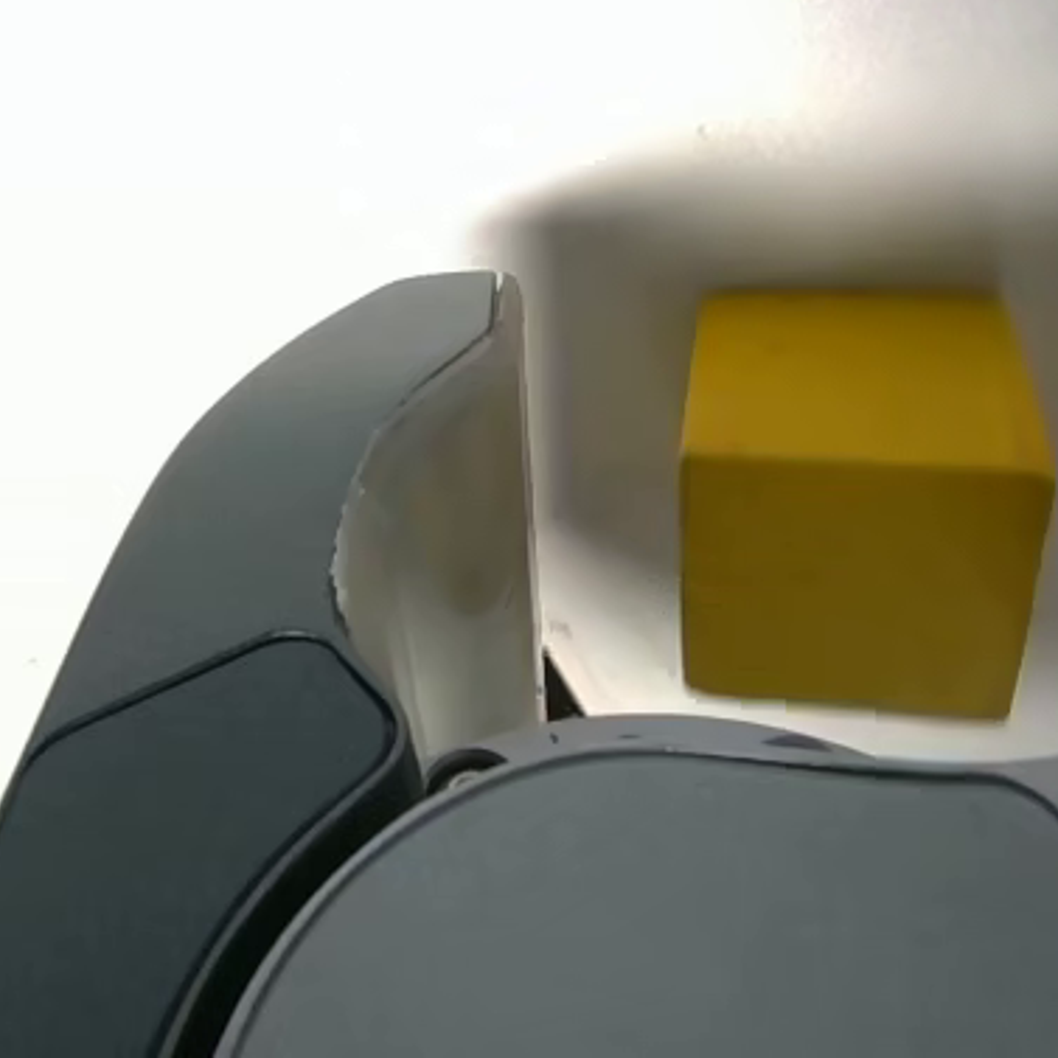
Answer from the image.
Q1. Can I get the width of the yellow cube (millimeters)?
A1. The width across the yellow cube works out to 39 mm.

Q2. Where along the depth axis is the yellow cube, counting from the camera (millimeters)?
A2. The yellow cube has a depth from the camera of 117 mm.

